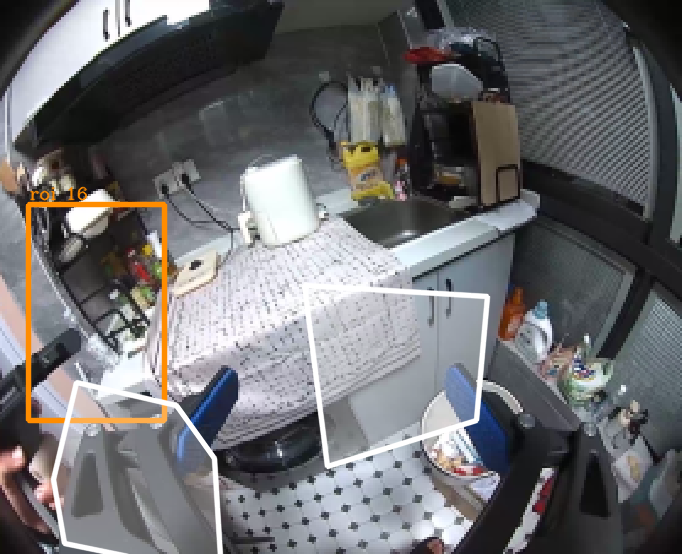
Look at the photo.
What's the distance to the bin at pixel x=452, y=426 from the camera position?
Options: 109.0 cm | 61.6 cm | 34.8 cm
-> 61.6 cm
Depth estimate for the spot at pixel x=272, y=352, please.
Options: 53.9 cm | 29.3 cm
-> 53.9 cm
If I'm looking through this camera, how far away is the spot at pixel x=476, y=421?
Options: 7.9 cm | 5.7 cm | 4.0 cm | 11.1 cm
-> 7.9 cm
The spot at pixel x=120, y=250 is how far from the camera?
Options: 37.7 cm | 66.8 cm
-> 66.8 cm
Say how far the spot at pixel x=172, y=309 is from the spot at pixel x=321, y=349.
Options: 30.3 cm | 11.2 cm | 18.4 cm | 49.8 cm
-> 49.8 cm
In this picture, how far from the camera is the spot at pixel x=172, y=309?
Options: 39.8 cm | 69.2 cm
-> 69.2 cm
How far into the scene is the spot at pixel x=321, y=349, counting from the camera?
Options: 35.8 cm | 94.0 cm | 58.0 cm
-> 58.0 cm
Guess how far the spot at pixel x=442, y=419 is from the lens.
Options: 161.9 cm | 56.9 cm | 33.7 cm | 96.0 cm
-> 56.9 cm
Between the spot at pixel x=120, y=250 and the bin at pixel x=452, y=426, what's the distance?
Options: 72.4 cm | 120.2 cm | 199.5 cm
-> 120.2 cm
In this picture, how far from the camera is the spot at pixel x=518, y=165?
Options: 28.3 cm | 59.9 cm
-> 59.9 cm
